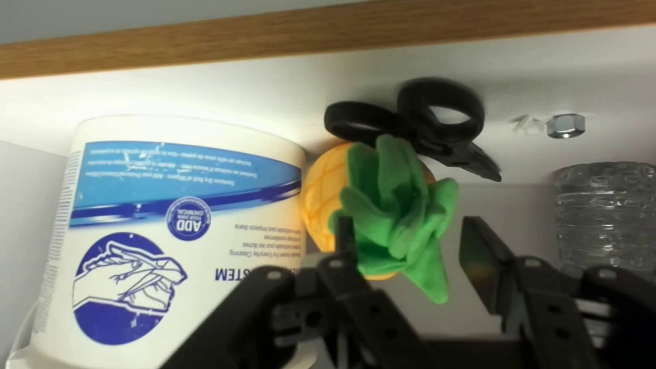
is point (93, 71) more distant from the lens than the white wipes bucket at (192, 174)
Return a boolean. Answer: false
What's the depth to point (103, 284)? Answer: roughly 21.1 centimeters
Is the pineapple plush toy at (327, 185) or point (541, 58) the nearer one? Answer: point (541, 58)
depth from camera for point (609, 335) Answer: roughly 11.5 centimeters
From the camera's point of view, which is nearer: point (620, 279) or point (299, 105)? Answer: point (620, 279)
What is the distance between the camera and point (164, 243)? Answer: roughly 21.5 centimeters
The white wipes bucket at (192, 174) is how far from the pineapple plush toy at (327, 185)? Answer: roughly 7.4 centimeters
